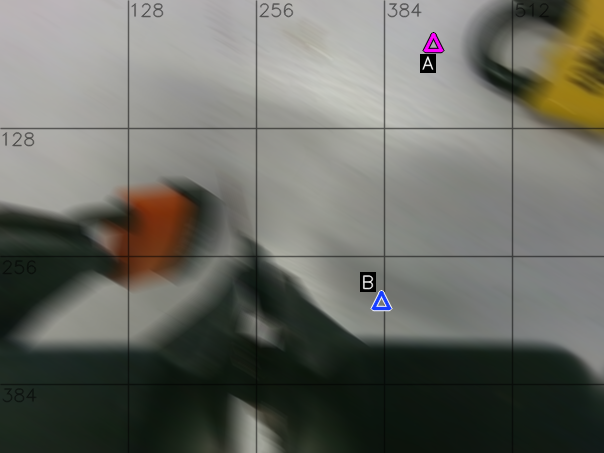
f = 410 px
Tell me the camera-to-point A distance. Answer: I'd estimate 18.3cm.
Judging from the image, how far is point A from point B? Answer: About 12.1cm, straight-line.
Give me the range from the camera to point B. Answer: 20.7cm, roughly.
